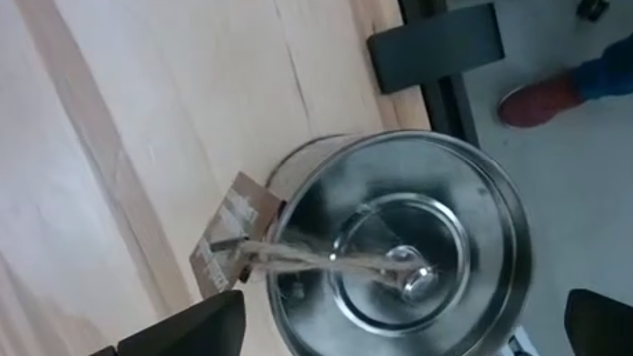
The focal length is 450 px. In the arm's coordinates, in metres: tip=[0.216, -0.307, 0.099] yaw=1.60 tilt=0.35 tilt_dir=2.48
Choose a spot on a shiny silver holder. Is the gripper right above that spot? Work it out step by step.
Shiny silver holder: pixel (400, 265)
Going straight down, the gripper lands at: (394, 301)
Gap right in the image ≈ 0.001 m
Gap up in the image ≈ 0.010 m
Image right, in the arm's axes = (cos(yaw), sin(yaw)) = (cos(1.60), sin(1.60)) = (-0.029, 1.000)
Image up, in the arm's axes = (-sin(yaw), cos(yaw)) = (-1.000, -0.029)
Move = gap right * image right + gap up * image up = 0.001 * (-0.029, 1.000) + 0.010 * (-1.000, -0.029) = (-0.010, 0.001) m
Goal = tip + move = (0.216, -0.307) + (-0.010, 0.001) = (0.206, -0.306) m
Distance to move = sqrt((-0.010)^2 + 0.001^2) = 0.010 m
Lined up (within 0.02 m)? 0.010 < 0.02, so yes
